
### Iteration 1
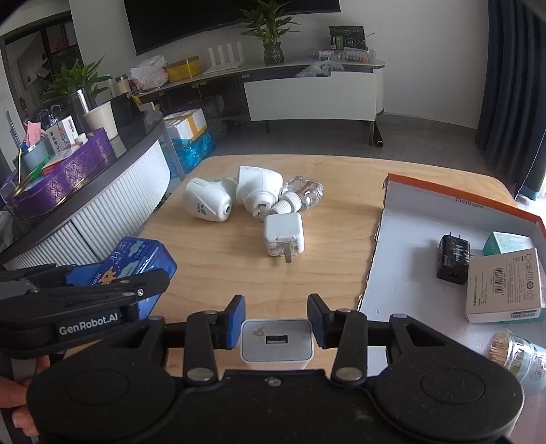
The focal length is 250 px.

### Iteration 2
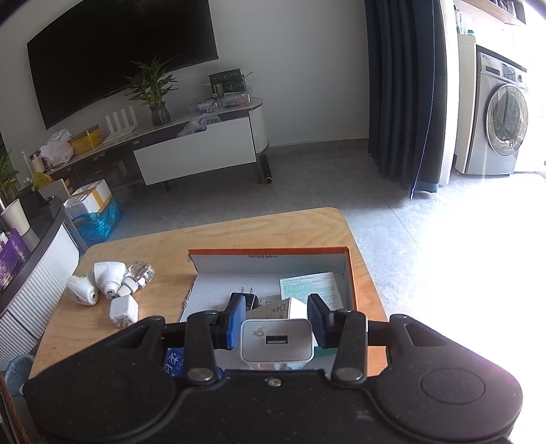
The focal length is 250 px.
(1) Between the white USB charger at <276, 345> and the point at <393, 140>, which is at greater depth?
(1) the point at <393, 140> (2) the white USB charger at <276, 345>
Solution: 1
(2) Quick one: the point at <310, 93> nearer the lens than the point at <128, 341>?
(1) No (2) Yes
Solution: 1
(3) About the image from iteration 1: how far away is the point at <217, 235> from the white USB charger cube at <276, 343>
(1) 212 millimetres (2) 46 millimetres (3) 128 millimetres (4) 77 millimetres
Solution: 1
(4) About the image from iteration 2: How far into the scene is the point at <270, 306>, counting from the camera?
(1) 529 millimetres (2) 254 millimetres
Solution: 2
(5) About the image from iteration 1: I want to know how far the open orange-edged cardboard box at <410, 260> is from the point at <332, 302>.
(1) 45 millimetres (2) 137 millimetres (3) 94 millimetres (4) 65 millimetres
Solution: 3
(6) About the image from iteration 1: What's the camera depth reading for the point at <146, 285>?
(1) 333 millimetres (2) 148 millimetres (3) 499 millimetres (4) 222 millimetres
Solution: 2
